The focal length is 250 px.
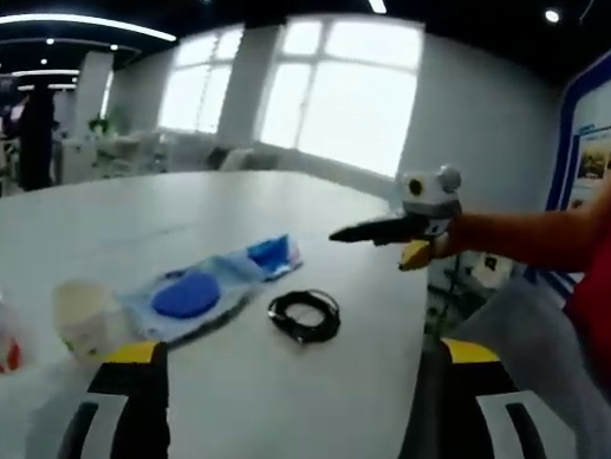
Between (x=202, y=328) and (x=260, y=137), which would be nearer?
(x=202, y=328)

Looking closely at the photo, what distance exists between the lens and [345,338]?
338mm

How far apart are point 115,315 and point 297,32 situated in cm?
332.8

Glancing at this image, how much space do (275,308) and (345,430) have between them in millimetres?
208

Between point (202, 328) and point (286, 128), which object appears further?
point (286, 128)

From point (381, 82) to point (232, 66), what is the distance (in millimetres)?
2030

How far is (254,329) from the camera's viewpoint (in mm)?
314

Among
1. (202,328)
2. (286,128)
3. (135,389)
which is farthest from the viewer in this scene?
(286,128)

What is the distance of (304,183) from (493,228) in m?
1.367

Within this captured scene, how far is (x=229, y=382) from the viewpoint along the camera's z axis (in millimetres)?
222

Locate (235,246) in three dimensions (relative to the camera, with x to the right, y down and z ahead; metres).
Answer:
(-0.153, 0.037, 0.537)

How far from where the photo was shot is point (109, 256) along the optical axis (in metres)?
0.356

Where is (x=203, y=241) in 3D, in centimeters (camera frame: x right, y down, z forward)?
(-22.2, 2.6, 51.7)

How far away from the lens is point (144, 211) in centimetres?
58.9

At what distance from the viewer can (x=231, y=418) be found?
7.13 inches

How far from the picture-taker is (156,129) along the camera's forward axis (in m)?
3.681

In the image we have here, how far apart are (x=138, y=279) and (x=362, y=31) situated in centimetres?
296.5

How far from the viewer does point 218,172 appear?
1353 millimetres

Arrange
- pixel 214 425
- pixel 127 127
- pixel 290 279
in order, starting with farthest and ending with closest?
pixel 127 127, pixel 290 279, pixel 214 425

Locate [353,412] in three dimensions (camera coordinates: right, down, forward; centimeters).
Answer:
(5.4, 19.8, 21.7)

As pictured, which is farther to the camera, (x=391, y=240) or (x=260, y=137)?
(x=260, y=137)

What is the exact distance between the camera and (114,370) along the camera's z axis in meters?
0.057

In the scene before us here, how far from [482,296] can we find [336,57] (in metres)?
2.639
